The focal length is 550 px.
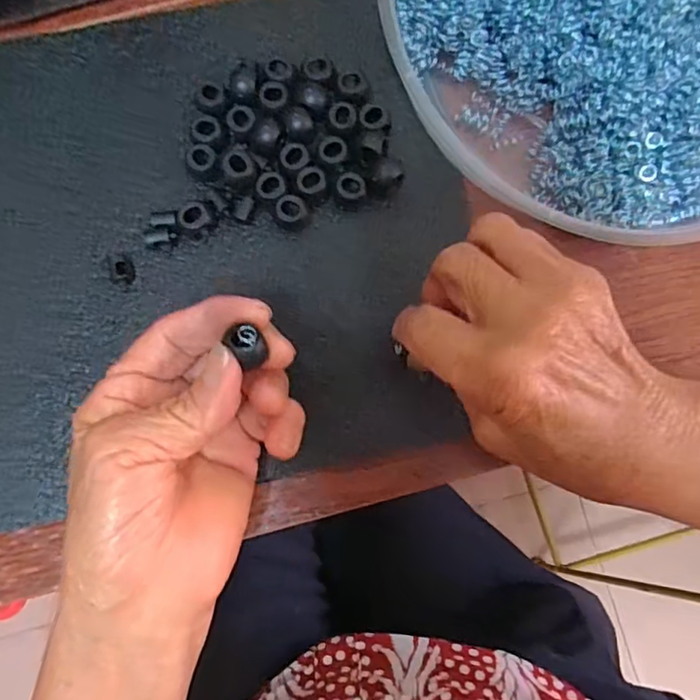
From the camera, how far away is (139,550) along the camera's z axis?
18.6 cm

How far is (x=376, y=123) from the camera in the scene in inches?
10.61

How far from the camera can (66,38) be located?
0.293 m

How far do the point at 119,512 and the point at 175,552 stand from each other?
0.99 inches

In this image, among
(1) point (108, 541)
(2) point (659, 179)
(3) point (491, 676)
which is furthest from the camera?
(3) point (491, 676)

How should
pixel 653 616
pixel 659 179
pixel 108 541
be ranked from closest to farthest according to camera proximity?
1. pixel 108 541
2. pixel 659 179
3. pixel 653 616

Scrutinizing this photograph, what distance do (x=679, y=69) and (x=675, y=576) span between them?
2.235ft

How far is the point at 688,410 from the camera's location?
0.644 feet

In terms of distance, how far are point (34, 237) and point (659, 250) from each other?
1.030 feet

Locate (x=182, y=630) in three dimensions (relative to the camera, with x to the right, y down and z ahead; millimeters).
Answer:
(-61, 102, 201)

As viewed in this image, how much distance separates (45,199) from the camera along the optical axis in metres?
0.277

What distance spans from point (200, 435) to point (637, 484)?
153 mm

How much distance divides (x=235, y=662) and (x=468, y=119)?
1.098 ft

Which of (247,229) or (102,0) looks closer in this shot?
(247,229)

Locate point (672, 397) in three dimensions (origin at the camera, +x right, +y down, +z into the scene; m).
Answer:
(0.115, 0.017, 0.197)

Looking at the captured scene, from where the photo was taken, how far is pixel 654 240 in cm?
25.1

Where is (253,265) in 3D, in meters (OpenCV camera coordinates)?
(-0.048, -0.042, 0.271)

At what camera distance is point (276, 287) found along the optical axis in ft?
0.882

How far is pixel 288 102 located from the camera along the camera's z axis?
0.272 metres

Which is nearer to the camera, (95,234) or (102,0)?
(95,234)

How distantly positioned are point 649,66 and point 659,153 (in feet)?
0.131

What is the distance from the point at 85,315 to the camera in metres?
0.270

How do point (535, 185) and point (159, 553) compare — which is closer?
point (159, 553)
